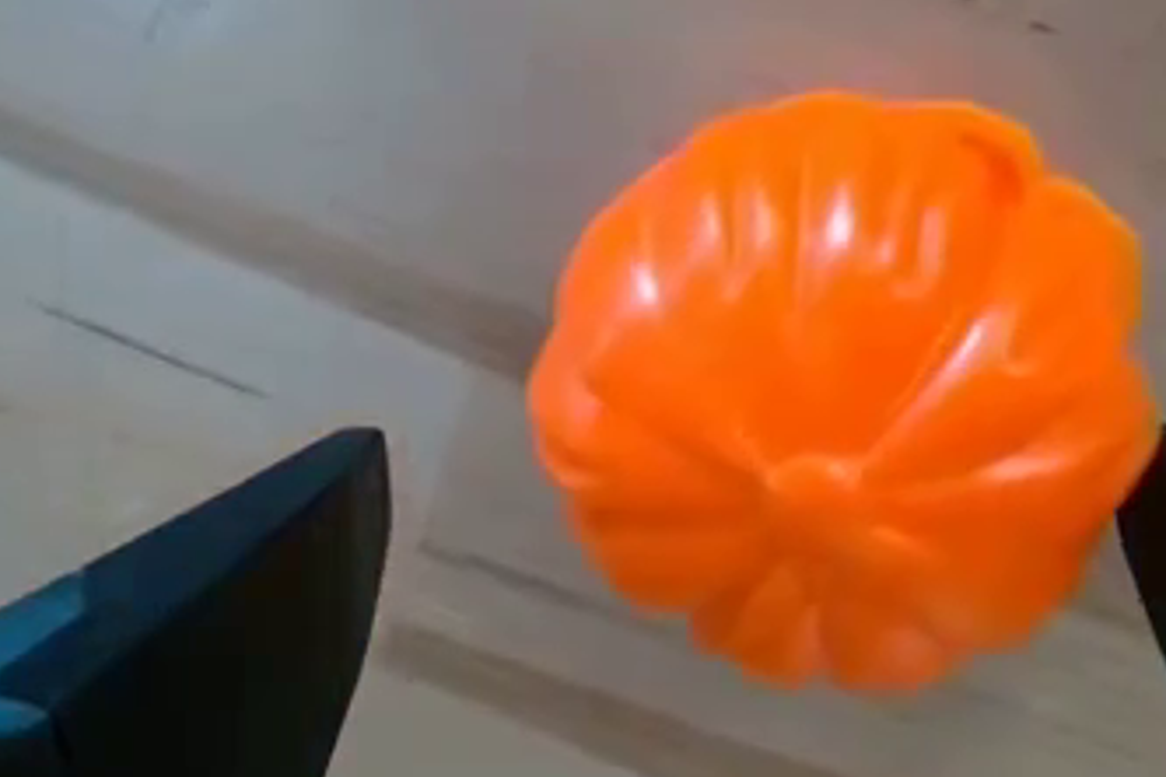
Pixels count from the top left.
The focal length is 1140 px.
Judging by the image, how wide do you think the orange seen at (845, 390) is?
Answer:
4.9 centimetres.
